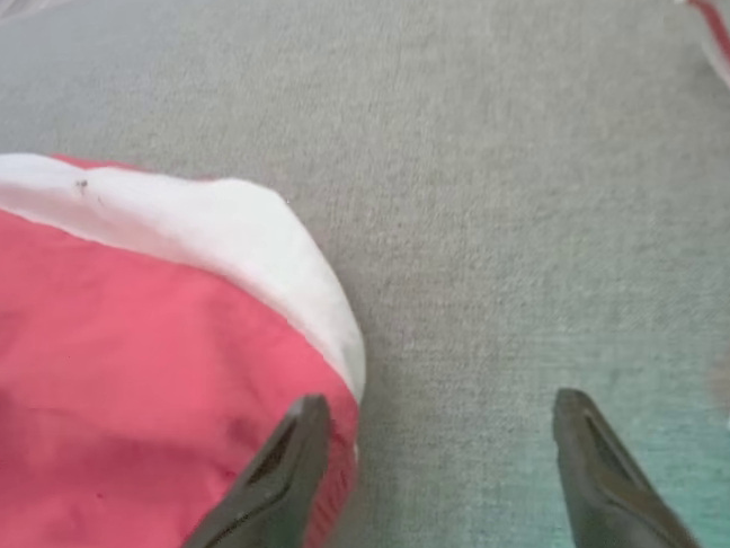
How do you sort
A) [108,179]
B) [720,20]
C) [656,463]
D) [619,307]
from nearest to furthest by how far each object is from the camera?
[656,463] < [619,307] < [720,20] < [108,179]

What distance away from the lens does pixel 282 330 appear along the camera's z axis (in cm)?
13.0

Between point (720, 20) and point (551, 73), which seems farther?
point (551, 73)

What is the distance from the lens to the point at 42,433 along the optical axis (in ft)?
0.38

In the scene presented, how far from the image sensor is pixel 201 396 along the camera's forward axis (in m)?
0.12

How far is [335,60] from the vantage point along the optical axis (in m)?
0.23

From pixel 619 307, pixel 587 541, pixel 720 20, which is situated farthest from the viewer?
pixel 720 20

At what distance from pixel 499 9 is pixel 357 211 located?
10.2 cm

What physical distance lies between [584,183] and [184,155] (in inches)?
5.58

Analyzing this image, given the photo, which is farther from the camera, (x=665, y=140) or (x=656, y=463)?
(x=665, y=140)

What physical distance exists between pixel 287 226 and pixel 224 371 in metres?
0.04

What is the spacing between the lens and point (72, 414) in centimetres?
11.8

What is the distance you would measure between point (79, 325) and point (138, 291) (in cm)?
1.6

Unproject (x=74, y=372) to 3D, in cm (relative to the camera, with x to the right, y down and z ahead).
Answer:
(-6.3, 2.2, 12.6)

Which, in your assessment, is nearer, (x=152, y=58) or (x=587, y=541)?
(x=587, y=541)

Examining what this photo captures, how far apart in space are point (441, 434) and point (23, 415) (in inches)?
3.46

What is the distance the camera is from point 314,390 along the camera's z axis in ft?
0.39

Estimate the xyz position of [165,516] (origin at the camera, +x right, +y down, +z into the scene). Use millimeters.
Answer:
(-39, 47, 106)

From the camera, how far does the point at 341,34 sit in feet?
0.78

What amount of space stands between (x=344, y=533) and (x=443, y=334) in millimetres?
53

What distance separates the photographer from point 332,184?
181mm

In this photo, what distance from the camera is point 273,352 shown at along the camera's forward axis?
0.415 ft

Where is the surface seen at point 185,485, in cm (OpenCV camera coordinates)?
(-3.5, 4.1, 10.8)
